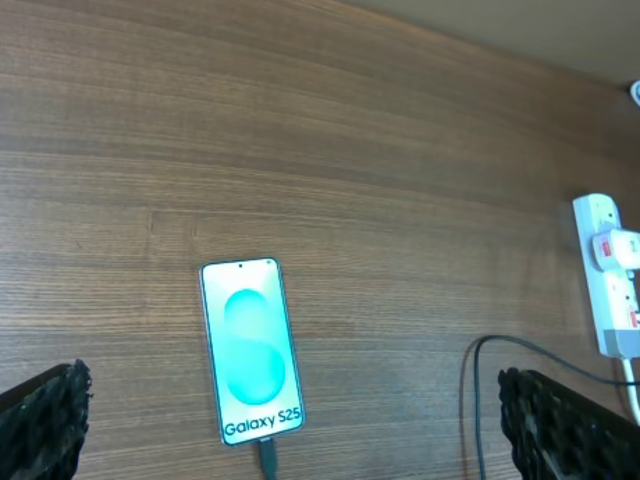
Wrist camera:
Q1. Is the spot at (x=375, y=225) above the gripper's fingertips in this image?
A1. yes

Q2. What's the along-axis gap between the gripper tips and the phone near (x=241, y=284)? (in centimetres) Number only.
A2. 25.4

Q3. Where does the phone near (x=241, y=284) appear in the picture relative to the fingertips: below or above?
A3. above

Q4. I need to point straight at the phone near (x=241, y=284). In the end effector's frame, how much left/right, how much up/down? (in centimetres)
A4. left 5.2, then down 13.8

